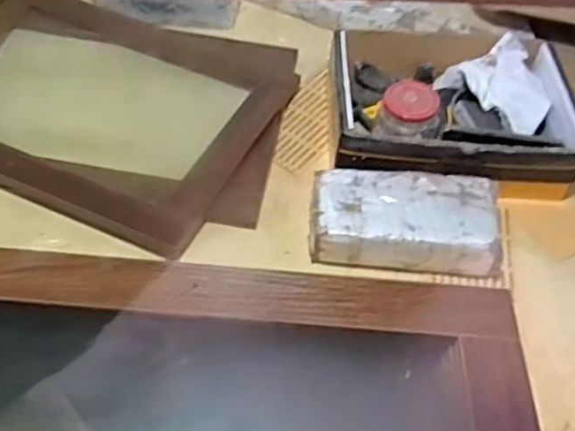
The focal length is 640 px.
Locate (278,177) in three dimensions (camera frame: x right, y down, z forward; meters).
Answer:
(-0.011, -0.049, 0.814)

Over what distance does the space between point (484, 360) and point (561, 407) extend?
0.26 meters

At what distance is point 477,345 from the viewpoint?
0.44 metres

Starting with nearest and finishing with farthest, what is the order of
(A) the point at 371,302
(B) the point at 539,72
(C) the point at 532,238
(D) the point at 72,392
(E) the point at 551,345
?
1. (A) the point at 371,302
2. (D) the point at 72,392
3. (E) the point at 551,345
4. (C) the point at 532,238
5. (B) the point at 539,72

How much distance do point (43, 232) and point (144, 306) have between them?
33.8cm

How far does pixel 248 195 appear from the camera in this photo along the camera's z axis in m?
0.78

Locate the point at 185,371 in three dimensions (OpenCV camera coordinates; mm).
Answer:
(-99, 150, 610)

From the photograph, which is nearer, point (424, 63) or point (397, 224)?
point (397, 224)

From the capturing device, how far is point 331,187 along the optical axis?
28.77 inches

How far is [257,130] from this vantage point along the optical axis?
84.8 centimetres

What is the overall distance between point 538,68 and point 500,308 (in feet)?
1.74

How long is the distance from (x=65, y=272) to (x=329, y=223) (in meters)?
0.32

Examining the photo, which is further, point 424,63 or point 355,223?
point 424,63

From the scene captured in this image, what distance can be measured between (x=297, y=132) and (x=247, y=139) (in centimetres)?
7.7

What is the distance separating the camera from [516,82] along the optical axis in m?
0.85

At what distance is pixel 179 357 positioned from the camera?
24.09 inches

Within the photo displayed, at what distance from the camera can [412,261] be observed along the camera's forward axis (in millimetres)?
713

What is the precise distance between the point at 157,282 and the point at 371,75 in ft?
1.83

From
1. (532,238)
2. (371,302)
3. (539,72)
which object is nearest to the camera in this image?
(371,302)

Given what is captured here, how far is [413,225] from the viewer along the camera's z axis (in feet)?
2.30

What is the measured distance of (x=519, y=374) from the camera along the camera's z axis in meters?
0.43

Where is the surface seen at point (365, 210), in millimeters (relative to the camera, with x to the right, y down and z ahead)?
(87, -5, 714)

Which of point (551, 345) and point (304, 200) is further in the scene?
point (304, 200)
